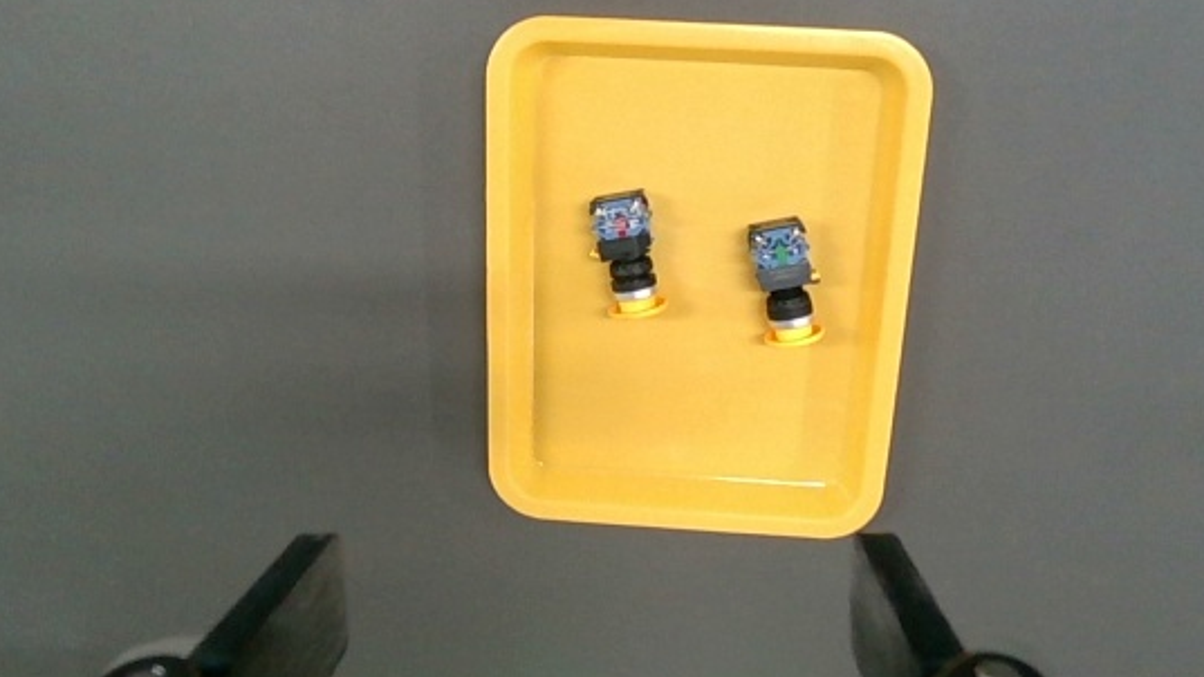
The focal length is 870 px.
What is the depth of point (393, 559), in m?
0.644
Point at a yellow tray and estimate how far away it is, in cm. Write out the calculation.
Position in the image: (664, 422)
Endpoints: (686, 528), (712, 26)
Size in pixels = √((712 − 686)² + (528 − 26)²) = 503 px
Real size ≈ 33.1 cm
Distance = focal length × real size ÷ size in pixels = 870 × 33.1 ÷ 503 = 57.3 cm
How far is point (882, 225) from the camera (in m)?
0.539
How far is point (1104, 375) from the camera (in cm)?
57.0
